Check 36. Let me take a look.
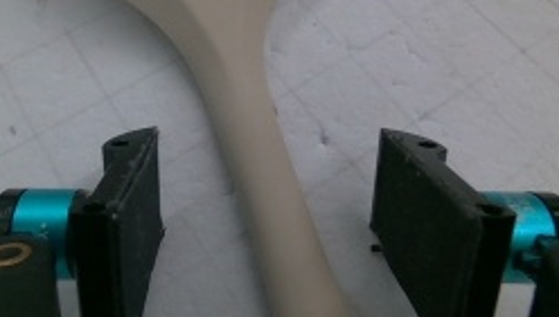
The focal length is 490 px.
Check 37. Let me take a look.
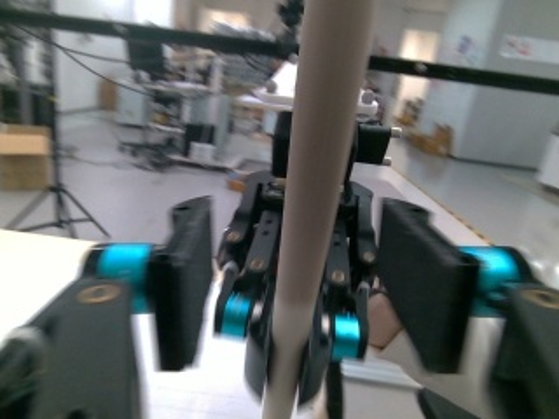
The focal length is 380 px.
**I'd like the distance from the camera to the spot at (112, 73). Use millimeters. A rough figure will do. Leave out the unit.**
3684

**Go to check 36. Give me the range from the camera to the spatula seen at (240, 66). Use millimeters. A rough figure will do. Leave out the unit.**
118

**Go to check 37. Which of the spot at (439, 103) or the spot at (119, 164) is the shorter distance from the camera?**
spot at (119, 164)

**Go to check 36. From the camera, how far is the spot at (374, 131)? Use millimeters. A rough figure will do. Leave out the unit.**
122

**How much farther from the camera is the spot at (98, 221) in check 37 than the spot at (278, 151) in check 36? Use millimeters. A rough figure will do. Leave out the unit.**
2014

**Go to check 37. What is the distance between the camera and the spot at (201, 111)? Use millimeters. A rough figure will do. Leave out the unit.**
3642

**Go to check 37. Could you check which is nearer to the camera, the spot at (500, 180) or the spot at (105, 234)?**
spot at (105, 234)

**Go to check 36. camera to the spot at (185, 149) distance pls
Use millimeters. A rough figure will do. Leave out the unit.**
115

